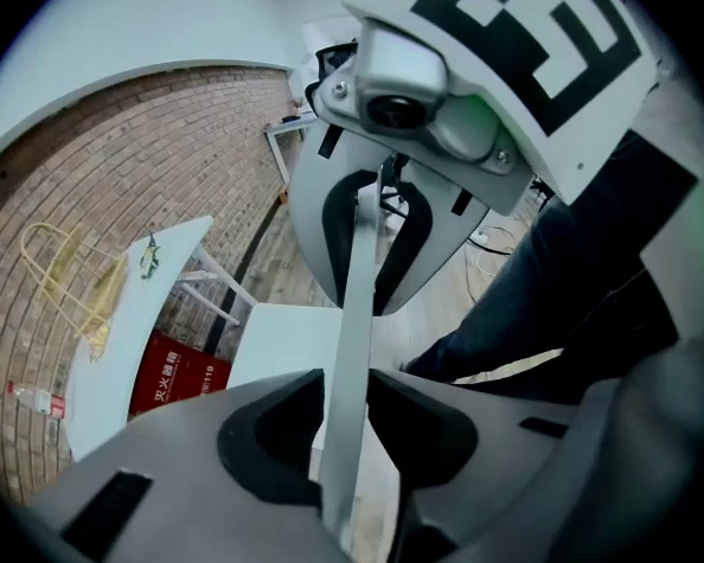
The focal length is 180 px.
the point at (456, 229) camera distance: 10.4 centimeters.
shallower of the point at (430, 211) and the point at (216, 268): The point at (430, 211).
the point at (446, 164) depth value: 8.2 centimeters.
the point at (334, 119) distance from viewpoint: 7.8 centimeters.
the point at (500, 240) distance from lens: 117.2 centimeters.
